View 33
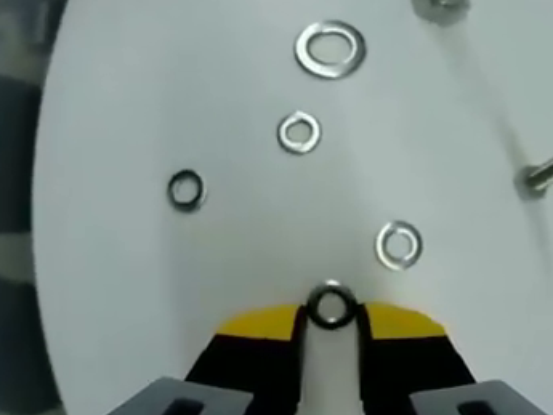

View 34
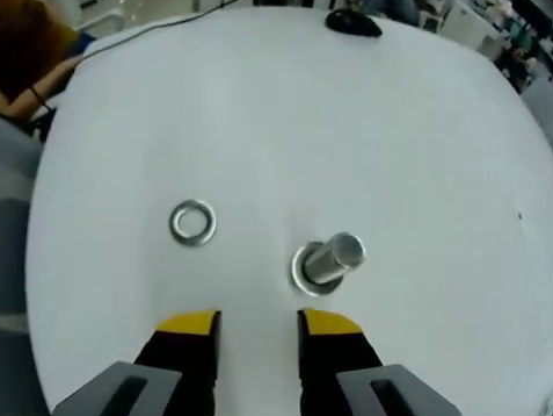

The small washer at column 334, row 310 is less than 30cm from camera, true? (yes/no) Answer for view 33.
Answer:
yes
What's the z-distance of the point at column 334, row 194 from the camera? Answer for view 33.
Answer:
Roughly 13.7cm from the viewpoint.
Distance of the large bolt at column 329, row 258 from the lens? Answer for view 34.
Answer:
Depth: 11.3cm.
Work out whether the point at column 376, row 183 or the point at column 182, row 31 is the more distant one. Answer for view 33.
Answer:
The point at column 182, row 31 sits farther back.
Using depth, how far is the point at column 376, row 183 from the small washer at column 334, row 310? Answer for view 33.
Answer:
Somewhere around 5.4cm.
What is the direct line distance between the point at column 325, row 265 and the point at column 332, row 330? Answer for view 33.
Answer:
Around 2.6cm, point to point.
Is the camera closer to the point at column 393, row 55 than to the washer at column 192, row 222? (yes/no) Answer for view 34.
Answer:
no
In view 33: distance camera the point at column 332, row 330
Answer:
About 12.6cm.
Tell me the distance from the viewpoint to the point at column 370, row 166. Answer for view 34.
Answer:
21.1cm.
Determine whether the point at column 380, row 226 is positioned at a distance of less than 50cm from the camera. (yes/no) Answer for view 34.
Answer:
yes
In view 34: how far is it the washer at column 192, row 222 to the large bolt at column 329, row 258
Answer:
Estimated: 10.5cm.
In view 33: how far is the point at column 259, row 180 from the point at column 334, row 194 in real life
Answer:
Around 3.2cm.
